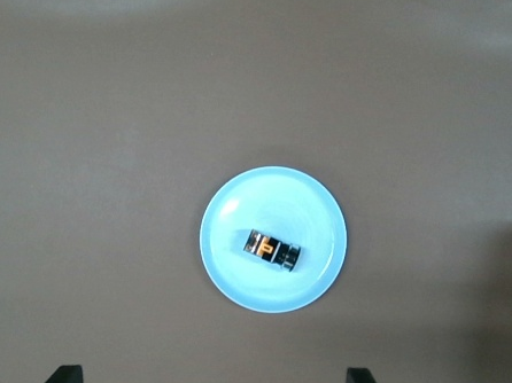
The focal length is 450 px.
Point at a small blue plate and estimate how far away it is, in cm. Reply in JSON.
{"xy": [273, 189], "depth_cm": 57.6}
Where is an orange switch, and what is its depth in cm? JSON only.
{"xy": [272, 249], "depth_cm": 54.4}
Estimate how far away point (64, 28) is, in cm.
60.0
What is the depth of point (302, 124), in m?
0.58
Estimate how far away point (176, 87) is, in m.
0.59
